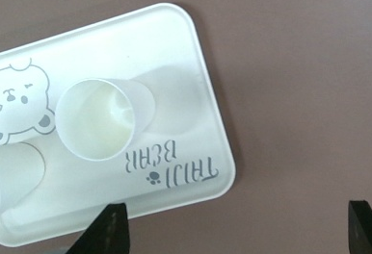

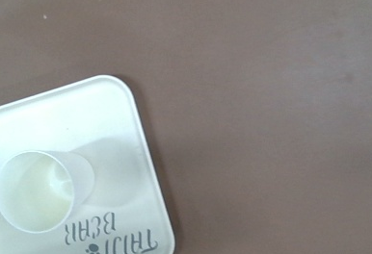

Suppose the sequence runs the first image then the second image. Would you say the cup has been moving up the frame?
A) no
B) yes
A

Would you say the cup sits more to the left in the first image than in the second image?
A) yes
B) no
B

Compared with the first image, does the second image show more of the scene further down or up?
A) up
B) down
A

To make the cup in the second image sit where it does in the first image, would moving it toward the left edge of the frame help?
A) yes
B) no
B

